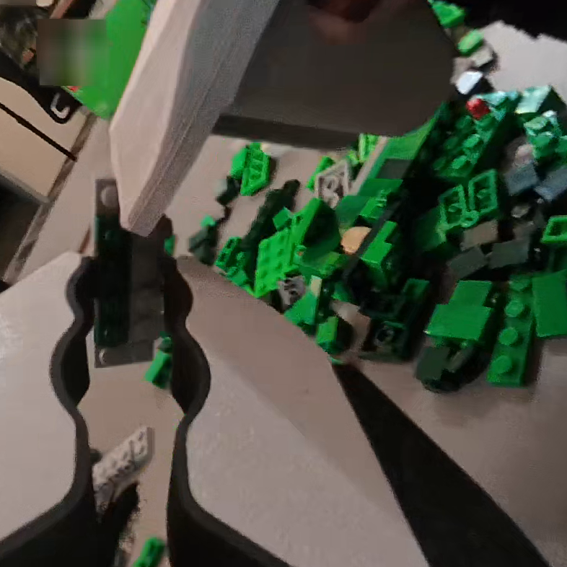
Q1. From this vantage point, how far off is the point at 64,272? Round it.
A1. Approx. 11 centimetres

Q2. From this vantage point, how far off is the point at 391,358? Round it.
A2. Approx. 19 centimetres

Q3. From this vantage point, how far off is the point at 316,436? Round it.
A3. Approx. 9 centimetres

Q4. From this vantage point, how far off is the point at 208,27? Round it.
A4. Approx. 10 centimetres

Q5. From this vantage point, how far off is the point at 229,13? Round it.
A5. Approx. 10 centimetres

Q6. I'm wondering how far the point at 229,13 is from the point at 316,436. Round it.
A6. Approx. 7 centimetres

